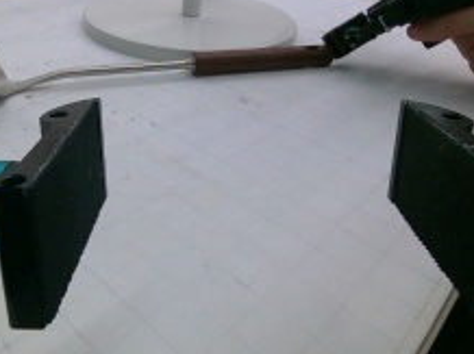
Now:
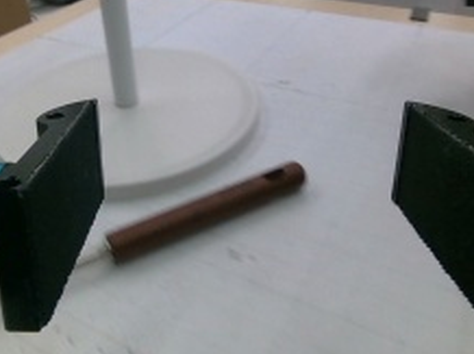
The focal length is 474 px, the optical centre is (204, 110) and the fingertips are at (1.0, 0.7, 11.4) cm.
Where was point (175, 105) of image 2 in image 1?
[229, 23]
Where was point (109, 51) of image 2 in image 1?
out of view
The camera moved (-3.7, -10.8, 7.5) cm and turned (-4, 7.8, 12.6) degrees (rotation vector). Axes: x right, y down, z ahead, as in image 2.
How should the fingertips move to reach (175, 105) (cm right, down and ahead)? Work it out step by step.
Same point in image 1: (229, 23)
Lens distortion: small
Corrected for the turn = (229, 23) rotated by (4, -7.8, -12.6) degrees = (141, -8)
Disparity in y = -8 - 105 = -113 px
Pixels from centre = -8 - 110 = -118 px
Depth = (focal length * move down - pixels from centre * move ahead) / disparity = (474 * (-10.8) - (-118) * 7.5) / (-113) = (-5119.2 - (-885)) / (-113) = -4234.2 / (-113) = 37.5 cm
Right of the camera = (x - centre x) * depth / focal length = (175 - 204) * 37.5 / 474 = -2.3 cm
Down from the camera = (y - centre y) * depth / focal length = (105 - 110) * 37.5 / 474 = -0.4 cm
From the fingertips = (right, down, depth) - fingertips = (-2.3, -0.4, 37.5) - (1.0, 0.7, 11.4) = (-3.3, -1.1, 26.1) cm
Between the fingers? no
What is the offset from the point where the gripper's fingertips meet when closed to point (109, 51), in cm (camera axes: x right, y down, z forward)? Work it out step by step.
Same point in image 1: out of view, so can't triangulate
Depth: about 35.1 cm
Right of the camera = (x - centre x) * depth / focal length = (109 - 204) * 35.1 / 474 = -7.0 cm
Down from the camera = (y - centre y) * depth / focal length = (51 - 110) * 35.1 / 474 = -4.4 cm
From the fingertips = (right, down, depth) - fingertips = (-7.0, -4.4, 35.1) - (1.0, 0.7, 11.4) = (-8.0, -5.1, 23.7) cm
Between the fingers? no
